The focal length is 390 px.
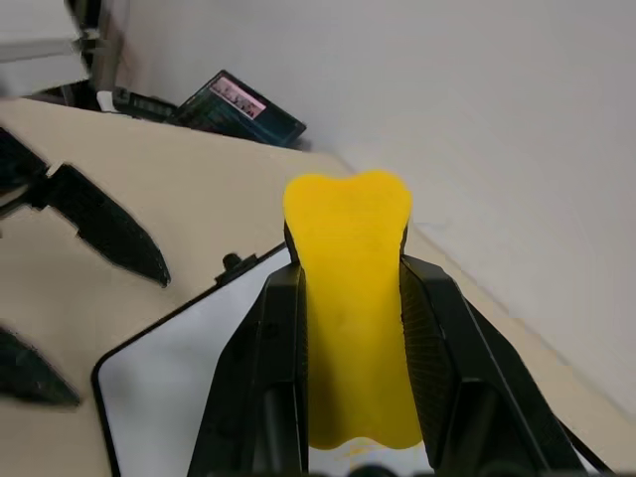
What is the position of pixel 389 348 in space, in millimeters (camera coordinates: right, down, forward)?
(17, 25, 88)

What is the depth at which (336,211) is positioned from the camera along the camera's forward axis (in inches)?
3.90

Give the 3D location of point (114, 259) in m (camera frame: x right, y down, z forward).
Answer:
(-0.095, 0.010, 0.187)

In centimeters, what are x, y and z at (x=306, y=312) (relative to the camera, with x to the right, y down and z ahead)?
(-0.1, 1.6, 8.5)

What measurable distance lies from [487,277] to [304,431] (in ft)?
1.949

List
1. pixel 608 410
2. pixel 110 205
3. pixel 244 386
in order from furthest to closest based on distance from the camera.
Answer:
1. pixel 608 410
2. pixel 110 205
3. pixel 244 386

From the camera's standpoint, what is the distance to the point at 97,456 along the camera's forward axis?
0.195m

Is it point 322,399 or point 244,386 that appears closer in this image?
point 244,386

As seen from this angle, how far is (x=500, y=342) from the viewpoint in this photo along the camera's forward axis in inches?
2.63

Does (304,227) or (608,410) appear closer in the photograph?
(304,227)

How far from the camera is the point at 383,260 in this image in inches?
3.71

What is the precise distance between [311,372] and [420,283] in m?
0.031

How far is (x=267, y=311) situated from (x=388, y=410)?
0.122 ft

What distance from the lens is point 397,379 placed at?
0.285 ft

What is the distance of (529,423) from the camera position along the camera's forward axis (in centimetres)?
5.6

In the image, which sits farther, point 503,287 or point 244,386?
point 503,287

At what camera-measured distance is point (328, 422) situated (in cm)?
8.6

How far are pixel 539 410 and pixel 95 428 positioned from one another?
22.0 cm

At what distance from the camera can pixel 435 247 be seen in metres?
0.643

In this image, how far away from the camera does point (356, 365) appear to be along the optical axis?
8.8cm

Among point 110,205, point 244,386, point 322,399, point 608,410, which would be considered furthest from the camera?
point 608,410

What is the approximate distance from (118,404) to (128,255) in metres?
0.091

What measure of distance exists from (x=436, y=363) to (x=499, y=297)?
0.583 m
